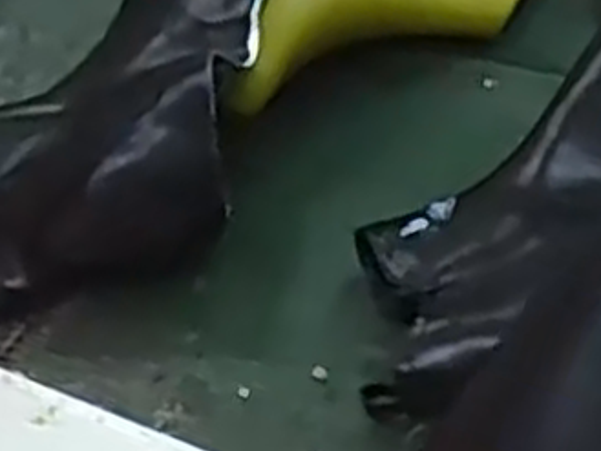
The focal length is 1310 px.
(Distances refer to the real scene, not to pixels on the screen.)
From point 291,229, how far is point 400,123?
0.095 m

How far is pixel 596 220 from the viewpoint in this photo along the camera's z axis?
0.628 metres

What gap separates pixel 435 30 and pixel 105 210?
0.734 feet

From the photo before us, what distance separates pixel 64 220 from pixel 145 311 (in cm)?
5.8

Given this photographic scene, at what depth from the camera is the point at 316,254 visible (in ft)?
2.167

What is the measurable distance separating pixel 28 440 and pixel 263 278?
15.7 cm

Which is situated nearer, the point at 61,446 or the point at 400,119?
the point at 61,446

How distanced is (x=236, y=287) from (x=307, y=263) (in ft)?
0.123

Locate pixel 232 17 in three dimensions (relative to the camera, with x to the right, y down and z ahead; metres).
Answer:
(-0.034, -0.105, 0.673)

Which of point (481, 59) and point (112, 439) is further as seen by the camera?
point (481, 59)

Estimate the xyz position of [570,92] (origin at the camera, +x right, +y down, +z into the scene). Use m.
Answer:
(0.136, -0.067, 0.658)

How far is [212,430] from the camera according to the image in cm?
59.4

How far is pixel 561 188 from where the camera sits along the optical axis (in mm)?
641

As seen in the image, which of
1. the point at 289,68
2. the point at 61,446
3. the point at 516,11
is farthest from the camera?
the point at 516,11

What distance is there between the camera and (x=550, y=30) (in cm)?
77.0

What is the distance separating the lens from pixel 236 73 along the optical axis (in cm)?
66.1

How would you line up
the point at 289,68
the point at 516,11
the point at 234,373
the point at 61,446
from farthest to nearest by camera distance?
the point at 516,11 > the point at 289,68 > the point at 234,373 > the point at 61,446

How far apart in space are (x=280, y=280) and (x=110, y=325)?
86 millimetres

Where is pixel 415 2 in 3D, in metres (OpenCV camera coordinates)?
(0.064, -0.123, 0.731)

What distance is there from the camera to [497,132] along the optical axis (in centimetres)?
70.4

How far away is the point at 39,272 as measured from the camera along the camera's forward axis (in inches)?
25.12

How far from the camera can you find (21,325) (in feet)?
2.086

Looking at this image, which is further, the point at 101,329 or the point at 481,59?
the point at 481,59
